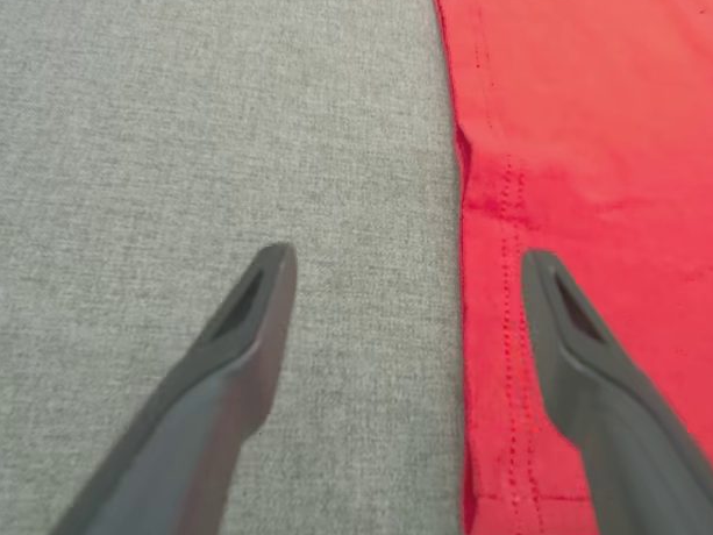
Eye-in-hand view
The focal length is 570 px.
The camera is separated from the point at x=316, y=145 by 0.17 m.
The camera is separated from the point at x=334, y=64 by 0.19 m.
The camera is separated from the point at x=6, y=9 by 0.18 m.
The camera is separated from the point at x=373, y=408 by 0.13 m.
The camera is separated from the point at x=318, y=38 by 0.19 m.
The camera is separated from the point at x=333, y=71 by 0.19 m.
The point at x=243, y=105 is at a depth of 0.17 m.
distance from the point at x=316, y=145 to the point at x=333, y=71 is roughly 0.03 m
